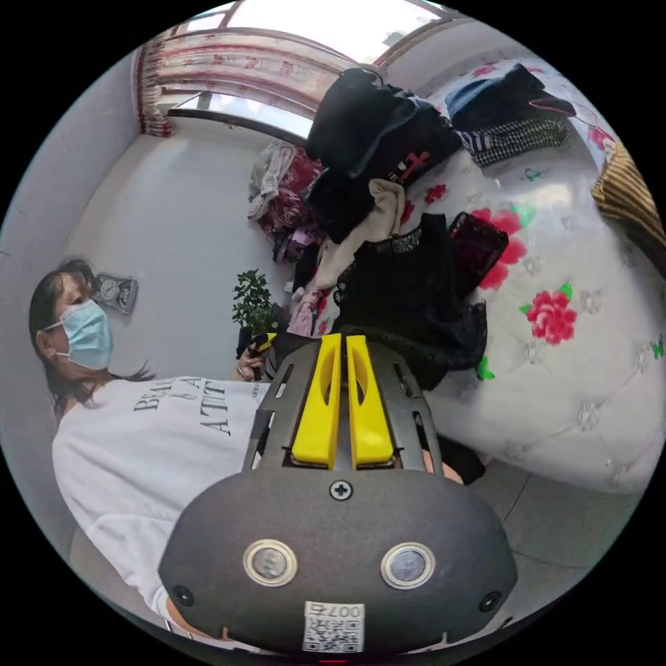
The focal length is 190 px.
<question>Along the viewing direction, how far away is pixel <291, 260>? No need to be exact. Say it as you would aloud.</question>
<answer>One hundred fifty-nine centimetres.</answer>
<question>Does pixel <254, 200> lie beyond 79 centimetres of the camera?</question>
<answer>Yes.</answer>
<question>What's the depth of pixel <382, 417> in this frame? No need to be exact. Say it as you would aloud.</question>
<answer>Seven centimetres.</answer>
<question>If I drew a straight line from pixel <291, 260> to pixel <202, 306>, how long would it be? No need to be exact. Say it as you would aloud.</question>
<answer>Eighty-eight centimetres.</answer>
